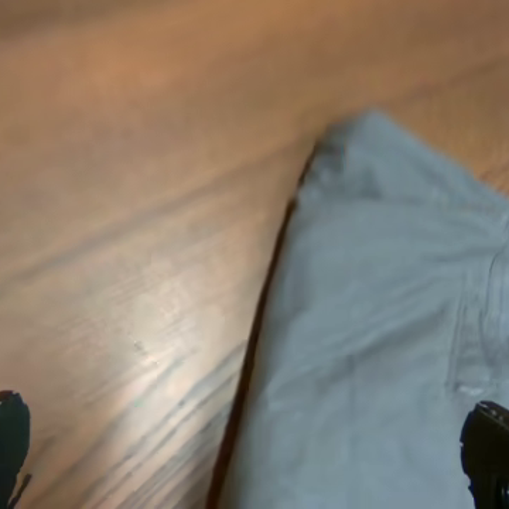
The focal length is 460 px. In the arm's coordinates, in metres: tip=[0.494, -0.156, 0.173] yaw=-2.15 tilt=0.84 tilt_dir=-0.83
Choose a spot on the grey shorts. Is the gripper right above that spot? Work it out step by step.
Grey shorts: at (443, 304)
Going straight down, the gripper lands at: (161, 421)
Gap right in the picture ≈ 0.184 m
Gap up in the picture ≈ 0.076 m
Picture right, in the arm's axes = (cos(yaw), sin(yaw)) = (cos(-2.15), sin(-2.15)) = (-0.547, -0.837)
Picture up, in the arm's axes = (-sin(yaw), cos(yaw)) = (0.837, -0.547)
Move = gap right × picture right + gap up × picture up = 0.184 × (-0.547, -0.837) + 0.076 × (0.837, -0.547) = (-0.037, -0.196) m
New position = tip + move = (0.494, -0.156) + (-0.037, -0.196) = (0.457, -0.352) m
Length of the move = √((-0.037)² + (-0.196)²) = 0.199 m
Lined up (within 0.02 m)? 0.199 ≥ 0.02, so no
